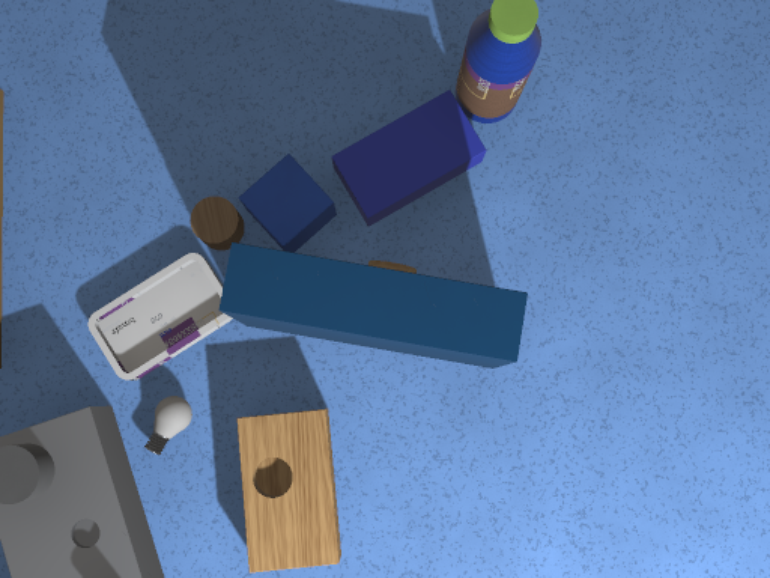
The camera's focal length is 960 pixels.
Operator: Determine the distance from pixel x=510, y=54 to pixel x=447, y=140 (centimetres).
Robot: Around 10.4 cm.
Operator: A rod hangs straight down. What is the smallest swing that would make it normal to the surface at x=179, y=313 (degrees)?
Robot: Around 0°.
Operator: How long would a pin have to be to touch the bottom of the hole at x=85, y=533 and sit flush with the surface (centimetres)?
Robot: Around 0.7 cm.
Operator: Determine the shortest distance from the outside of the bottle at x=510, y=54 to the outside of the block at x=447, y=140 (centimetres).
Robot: Around 0.7 cm.
